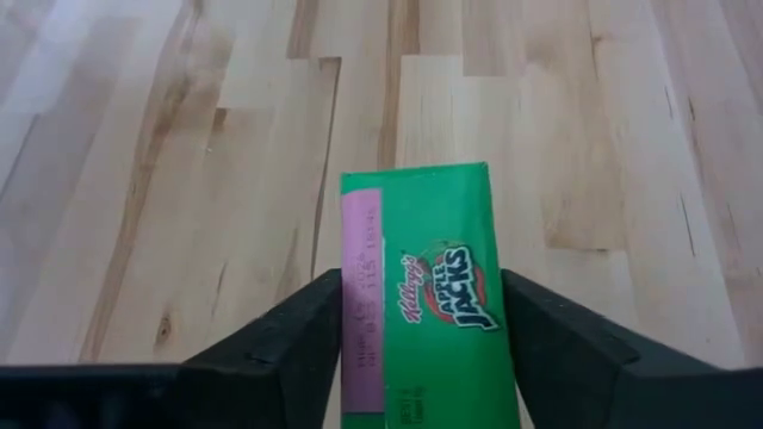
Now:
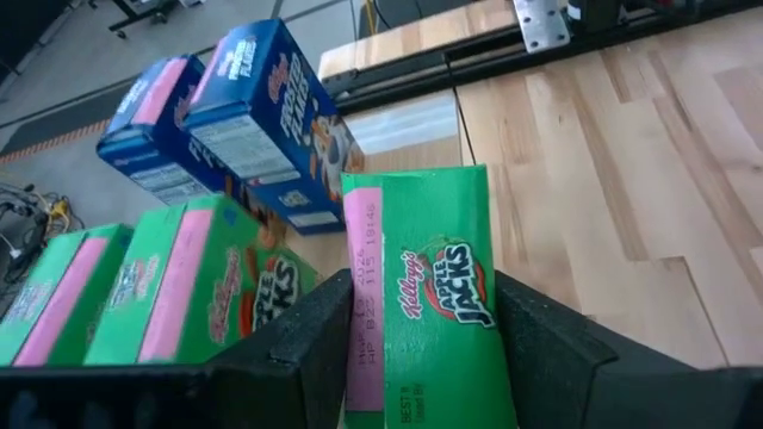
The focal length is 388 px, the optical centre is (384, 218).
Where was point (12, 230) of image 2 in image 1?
out of view
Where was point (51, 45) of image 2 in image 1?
out of view
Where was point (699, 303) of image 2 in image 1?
[331, 103]
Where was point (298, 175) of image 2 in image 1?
out of view
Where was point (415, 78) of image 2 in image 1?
out of view
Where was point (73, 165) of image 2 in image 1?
out of view
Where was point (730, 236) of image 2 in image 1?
[391, 42]
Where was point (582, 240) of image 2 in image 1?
[253, 33]
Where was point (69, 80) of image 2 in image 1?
out of view
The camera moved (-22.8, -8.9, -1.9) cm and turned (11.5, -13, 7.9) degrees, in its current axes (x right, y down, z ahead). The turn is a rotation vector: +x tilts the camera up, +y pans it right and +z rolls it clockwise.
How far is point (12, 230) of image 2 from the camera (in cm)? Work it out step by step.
In image 1: out of view, so can't triangulate
Depth by eye ≈ 239.3 cm
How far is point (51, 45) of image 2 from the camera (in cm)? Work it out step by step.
In image 1: out of view, so can't triangulate
Depth by eye ≈ 432.2 cm
